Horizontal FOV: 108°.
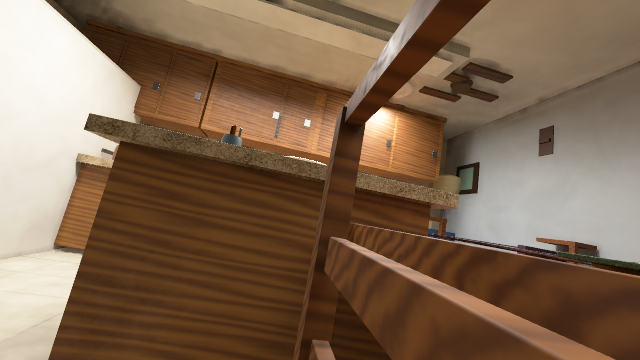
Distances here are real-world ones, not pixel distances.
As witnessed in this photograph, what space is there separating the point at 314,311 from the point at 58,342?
97.9 cm

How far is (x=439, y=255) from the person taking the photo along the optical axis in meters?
0.342

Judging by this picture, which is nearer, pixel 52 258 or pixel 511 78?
pixel 52 258

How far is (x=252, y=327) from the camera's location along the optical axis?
2.800 ft

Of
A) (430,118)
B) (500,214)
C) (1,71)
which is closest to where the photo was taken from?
(1,71)

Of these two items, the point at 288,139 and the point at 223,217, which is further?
the point at 288,139

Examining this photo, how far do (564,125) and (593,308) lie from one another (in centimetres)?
361.1

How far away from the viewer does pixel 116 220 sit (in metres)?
0.817

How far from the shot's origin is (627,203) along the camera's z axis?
2029 mm

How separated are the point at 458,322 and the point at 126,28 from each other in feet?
14.368

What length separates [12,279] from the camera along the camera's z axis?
1.522m

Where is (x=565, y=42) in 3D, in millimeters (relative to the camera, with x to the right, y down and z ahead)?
(2206, -1235, 2091)

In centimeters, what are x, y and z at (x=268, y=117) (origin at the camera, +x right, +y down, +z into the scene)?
(-70.4, -85.5, 318.1)

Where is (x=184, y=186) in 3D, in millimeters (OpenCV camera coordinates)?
(-507, 24, 870)

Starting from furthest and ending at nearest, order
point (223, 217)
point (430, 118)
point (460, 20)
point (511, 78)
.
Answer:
point (430, 118) > point (511, 78) > point (223, 217) > point (460, 20)

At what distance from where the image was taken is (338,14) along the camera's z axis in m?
2.106

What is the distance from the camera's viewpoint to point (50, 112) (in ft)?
6.315

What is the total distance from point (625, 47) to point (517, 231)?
2.003 meters

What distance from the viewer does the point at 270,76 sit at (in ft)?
10.738

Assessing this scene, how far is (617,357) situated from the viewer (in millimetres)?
159

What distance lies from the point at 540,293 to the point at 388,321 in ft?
0.550

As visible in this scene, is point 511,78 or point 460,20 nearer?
point 460,20

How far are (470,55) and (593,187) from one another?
176.6 centimetres
